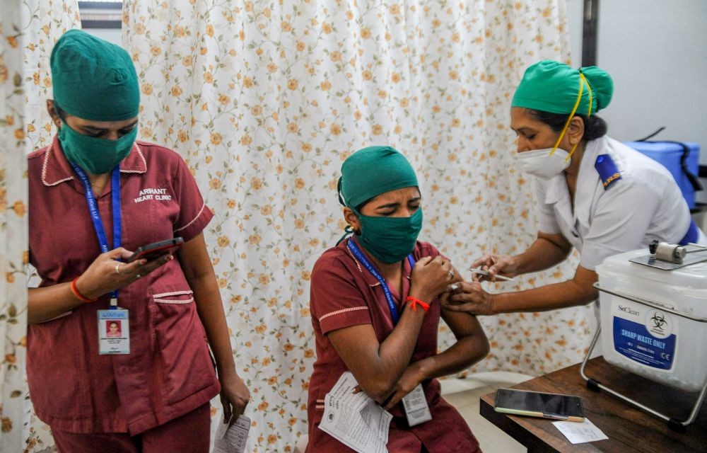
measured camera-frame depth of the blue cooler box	2.50 m
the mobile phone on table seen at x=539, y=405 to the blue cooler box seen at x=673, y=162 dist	1.48 m
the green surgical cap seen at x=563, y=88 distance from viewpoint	1.68 m
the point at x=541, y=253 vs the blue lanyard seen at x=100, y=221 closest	the blue lanyard seen at x=100, y=221
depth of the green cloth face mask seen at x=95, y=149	1.32 m
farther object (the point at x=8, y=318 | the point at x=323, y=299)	the point at x=323, y=299
